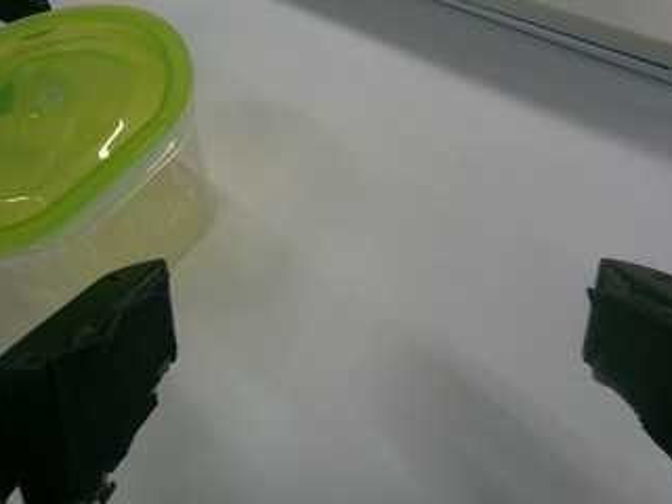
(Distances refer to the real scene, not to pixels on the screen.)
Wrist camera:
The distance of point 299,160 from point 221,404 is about one hundred three millimetres.
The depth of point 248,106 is two hundred nineteen millimetres.
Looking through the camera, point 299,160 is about one hundred ninety-five millimetres away.
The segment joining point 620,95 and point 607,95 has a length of five millimetres.
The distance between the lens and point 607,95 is one hundred eighty-seven millimetres.
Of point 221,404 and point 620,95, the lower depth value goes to point 221,404.
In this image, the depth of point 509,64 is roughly two hundred six millimetres.
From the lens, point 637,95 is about one hundred eighty-four millimetres away.
